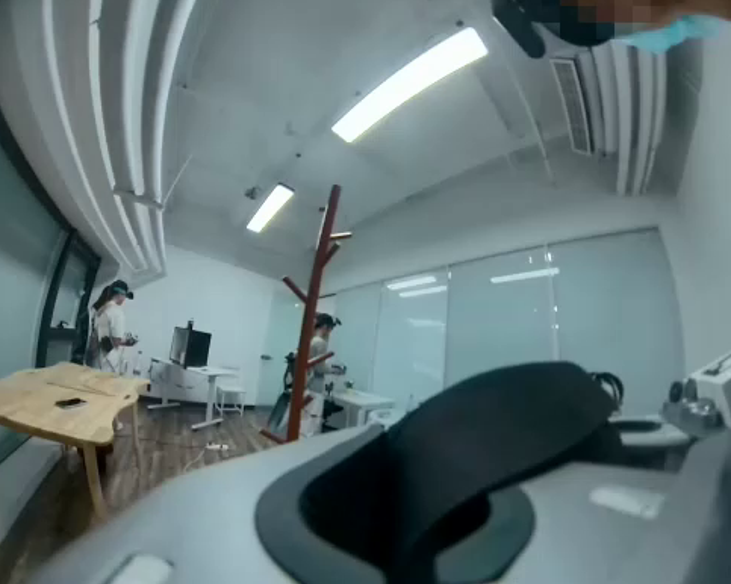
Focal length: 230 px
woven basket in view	no
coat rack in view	yes
